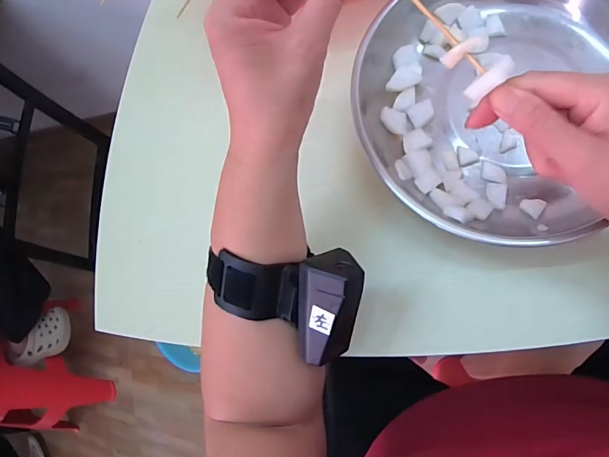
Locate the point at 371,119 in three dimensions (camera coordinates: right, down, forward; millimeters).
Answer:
(49, -81, 327)

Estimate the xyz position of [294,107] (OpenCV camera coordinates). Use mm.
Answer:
(-7, -61, 231)

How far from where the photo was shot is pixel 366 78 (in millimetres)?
325

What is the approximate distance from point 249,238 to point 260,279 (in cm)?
2.5

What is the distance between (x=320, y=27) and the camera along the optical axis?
0.210 meters

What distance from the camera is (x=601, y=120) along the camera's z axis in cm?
17.7

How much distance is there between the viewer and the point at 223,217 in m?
0.264

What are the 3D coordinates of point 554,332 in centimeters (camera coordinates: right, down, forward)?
(17.1, 7.9, 28.1)

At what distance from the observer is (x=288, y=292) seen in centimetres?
26.6

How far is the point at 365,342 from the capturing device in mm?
324

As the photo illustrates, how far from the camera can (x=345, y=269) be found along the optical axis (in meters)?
0.248

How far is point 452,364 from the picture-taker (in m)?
0.917

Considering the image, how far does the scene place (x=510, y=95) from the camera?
0.648 feet
